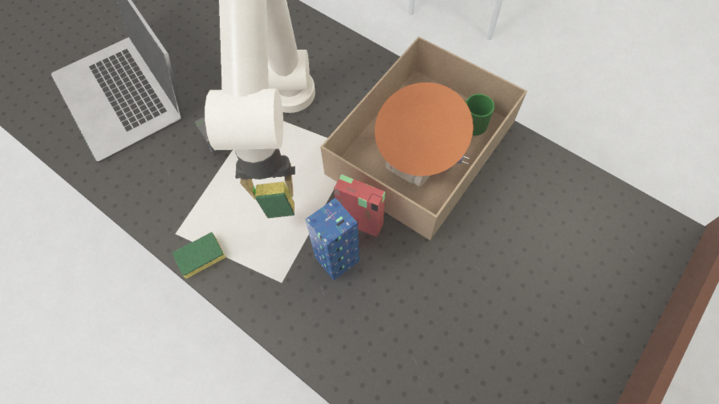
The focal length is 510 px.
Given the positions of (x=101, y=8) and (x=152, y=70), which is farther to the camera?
(x=101, y=8)

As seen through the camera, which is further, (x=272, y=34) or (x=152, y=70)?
(x=152, y=70)

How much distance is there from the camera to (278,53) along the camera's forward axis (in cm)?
112.2

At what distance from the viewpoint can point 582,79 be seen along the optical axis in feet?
7.08

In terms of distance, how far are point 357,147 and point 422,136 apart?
183 millimetres

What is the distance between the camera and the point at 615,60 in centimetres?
220.3

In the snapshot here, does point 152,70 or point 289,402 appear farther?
point 289,402

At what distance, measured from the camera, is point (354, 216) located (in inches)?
43.35

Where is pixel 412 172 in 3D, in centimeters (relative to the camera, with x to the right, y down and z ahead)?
(11.8, -6.5, 111.5)

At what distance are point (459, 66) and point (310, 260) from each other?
59.8 centimetres

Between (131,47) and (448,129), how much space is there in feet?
3.00

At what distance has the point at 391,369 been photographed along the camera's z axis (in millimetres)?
1012

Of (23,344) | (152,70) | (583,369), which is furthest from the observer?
(23,344)

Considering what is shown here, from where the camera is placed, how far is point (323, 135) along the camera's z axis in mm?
1272

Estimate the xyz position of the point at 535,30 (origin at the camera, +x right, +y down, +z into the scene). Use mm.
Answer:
(798, -780, 2292)

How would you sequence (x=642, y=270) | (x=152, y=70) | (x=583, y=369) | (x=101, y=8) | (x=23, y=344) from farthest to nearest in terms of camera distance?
(x=23, y=344)
(x=101, y=8)
(x=152, y=70)
(x=642, y=270)
(x=583, y=369)

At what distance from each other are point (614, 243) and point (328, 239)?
2.156 feet

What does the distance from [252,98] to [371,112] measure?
0.52 m

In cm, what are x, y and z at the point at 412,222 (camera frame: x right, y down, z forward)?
(11.7, 4.5, 112.3)

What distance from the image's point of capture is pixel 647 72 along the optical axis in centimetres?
216.9

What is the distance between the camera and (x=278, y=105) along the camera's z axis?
81.8cm

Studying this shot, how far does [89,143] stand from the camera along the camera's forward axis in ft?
4.13

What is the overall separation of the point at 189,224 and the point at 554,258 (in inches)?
32.54
